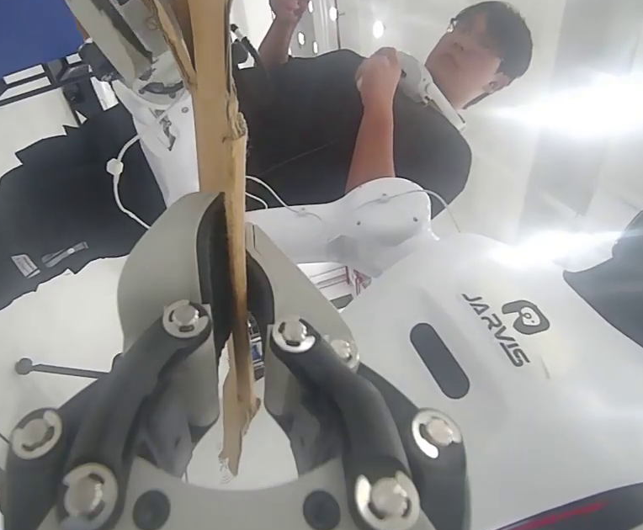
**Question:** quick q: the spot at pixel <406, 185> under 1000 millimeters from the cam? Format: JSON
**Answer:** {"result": true}

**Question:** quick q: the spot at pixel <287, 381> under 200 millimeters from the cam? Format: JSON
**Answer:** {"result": true}

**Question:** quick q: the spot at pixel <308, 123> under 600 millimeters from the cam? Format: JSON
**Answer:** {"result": false}

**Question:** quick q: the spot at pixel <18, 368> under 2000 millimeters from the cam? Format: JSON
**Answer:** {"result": true}

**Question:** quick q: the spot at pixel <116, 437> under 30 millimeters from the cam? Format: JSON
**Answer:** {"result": false}

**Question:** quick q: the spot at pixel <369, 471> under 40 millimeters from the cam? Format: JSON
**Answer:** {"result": false}

